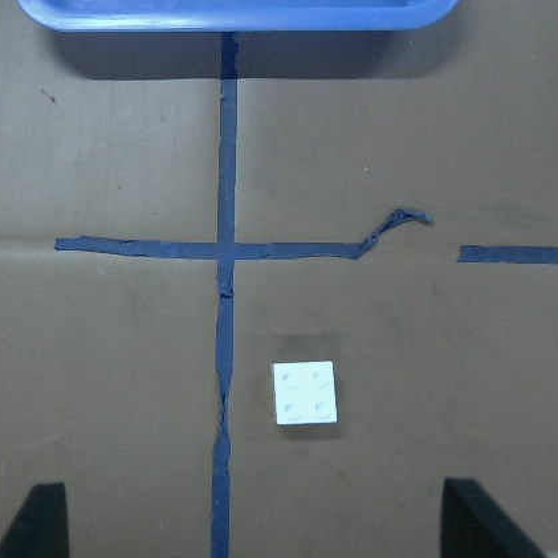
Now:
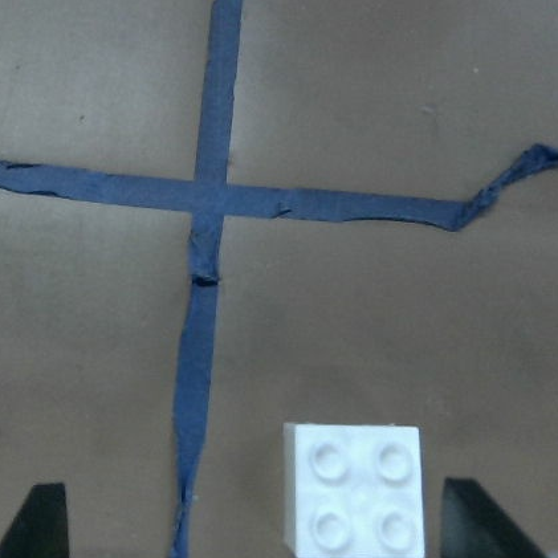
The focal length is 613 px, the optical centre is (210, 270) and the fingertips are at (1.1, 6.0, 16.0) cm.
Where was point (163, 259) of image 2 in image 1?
[204, 285]
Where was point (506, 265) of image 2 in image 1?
[383, 276]
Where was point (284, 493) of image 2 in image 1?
[272, 396]
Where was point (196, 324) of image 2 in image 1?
[223, 318]
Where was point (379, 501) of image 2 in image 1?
[314, 396]
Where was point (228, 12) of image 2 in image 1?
[228, 147]
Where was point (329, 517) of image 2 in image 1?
[291, 404]
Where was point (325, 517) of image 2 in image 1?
[289, 405]
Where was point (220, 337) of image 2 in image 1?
[236, 323]
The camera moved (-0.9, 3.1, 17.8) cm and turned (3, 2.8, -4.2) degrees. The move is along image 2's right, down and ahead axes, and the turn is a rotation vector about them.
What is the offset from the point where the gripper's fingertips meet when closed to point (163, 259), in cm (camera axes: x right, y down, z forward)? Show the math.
Same point in image 1: (204, 285)
Lens distortion: small
Without the rotation = (204, 285) rotated by (-3, -2.8, 4.2) degrees = (172, 316)
Shift in y = 316 - 259 = 57 px
Pixels from centre = 316 - 270 = 46 px
Depth = (focal length * move down - pixels from centre * move ahead) / shift = (613 * 3.1 - 46 * 17.8) / 57 = (1900.3 - 818.8) / 57 = 1081.5 / 57 = 19.0 cm
Right of the camera = (x - centre x) * depth / focal length = (163 - 210) * 19.0 / 613 = -1.5 cm
Down from the camera = (y - centre y) * depth / focal length = (259 - 270) * 19.0 / 613 = -0.3 cm
Offset = (right, down, depth) - fingertips = (-1.5, -0.3, 19.0) - (1.1, 6.0, 16.0) = (-2.6, -6.3, 3.0) cm
Would closing now pinch that exact spot? no
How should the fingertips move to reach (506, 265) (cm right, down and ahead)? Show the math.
Same point in image 1: (383, 276)
Lens distortion: small
Without the rotation = (383, 276) rotated by (-3, -2.8, 4.2) degrees = (349, 319)
Shift in x = 349 - 506 = -157 px
Pixels from centre = 349 - 210 = 139 px
Depth = (focal length * move right - pixels from centre * move ahead) / shift = (613 * (-0.9) - 139 * 17.8) / (-157) = (-551.7 - 2474.2) / (-157) = -3025.9 / (-157) = 19.3 cm
Right of the camera = (x - centre x) * depth / focal length = (506 - 210) * 19.3 / 613 = 9.3 cm
Down from the camera = (y - centre y) * depth / focal length = (265 - 270) * 19.3 / 613 = -0.2 cm
Offset = (right, down, depth) - fingertips = (9.3, -0.2, 19.3) - (1.1, 6.0, 16.0) = (8.2, -6.2, 3.3) cm
Would closing now pinch that exact spot? no
